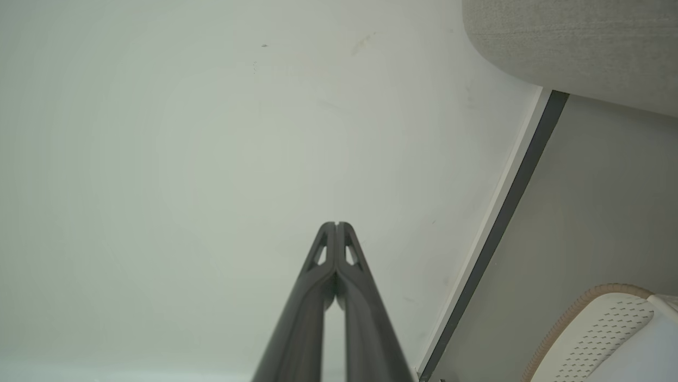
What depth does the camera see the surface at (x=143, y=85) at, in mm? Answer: Approximately 487 millimeters.
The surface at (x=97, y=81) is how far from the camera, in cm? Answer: Around 48.0 centimeters.
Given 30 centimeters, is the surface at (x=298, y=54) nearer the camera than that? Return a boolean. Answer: false
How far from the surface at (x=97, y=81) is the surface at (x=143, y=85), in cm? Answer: Looks like 8.4 centimeters.
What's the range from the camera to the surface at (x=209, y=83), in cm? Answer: 49.2 centimeters.
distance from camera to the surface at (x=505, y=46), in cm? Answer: Its depth is about 28.4 centimeters.
